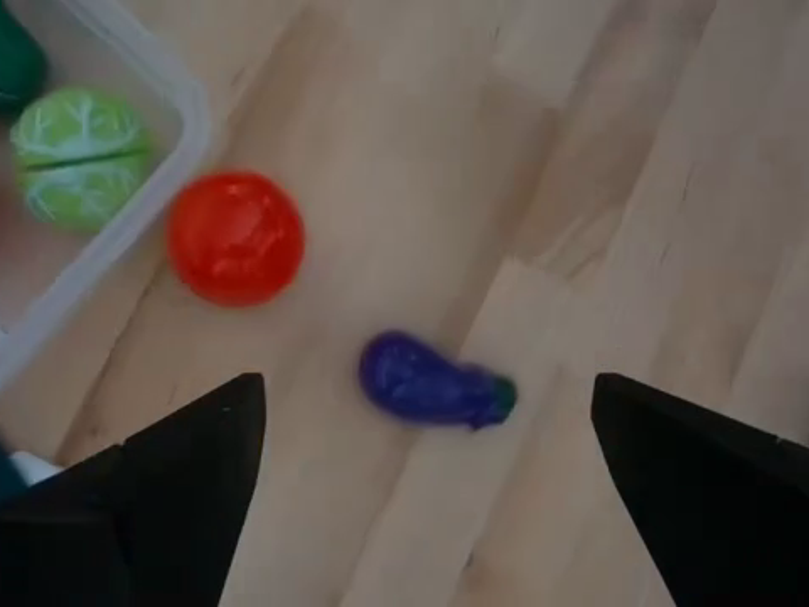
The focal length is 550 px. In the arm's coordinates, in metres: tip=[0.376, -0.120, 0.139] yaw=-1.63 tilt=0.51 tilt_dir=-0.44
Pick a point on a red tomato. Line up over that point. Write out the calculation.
Red tomato: at (236, 238)
Spot straight below the gripper: (342, 390)
Gap right in the picture ≈ -0.045 m
Gap up in the picture ≈ 0.057 m
Picture right, in the arm's axes = (cos(yaw), sin(yaw)) = (cos(-1.63), sin(-1.63)) = (-0.059, -0.998)
Picture up, in the arm's axes = (-sin(yaw), cos(yaw)) = (0.998, -0.059)
Move = gap right × picture right + gap up × picture up = -0.045 × (-0.059, -0.998) + 0.057 × (0.998, -0.059) = (0.060, 0.042) m
Target = tip + move = (0.376, -0.120) + (0.060, 0.042) = (0.436, -0.078) m
Distance to move = √(0.060² + 0.042²) = 0.073 m
Lined up before the move (within 0.02 m)? 0.073 ≥ 0.02, so no
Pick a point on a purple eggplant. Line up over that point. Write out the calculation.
Purple eggplant: at (433, 383)
Spot straight below the gripper: (342, 390)
Gap right in the picture ≈ 0.034 m
Gap up in the picture ≈ 0.003 m
Picture right, in the arm's axes = (cos(yaw), sin(yaw)) = (cos(-1.63), sin(-1.63)) = (-0.059, -0.998)
Picture up, in the arm's axes = (-sin(yaw), cos(yaw)) = (0.998, -0.059)
Move = gap right × picture right + gap up × picture up = 0.034 × (-0.059, -0.998) + 0.003 × (0.998, -0.059) = (0.001, -0.034) m
Target = tip + move = (0.376, -0.120) + (0.001, -0.034) = (0.377, -0.154) m
Distance to move = √(0.001² + (-0.034)²) = 0.034 m
Lined up before the move (within 0.02 m)? 0.034 ≥ 0.02, so no
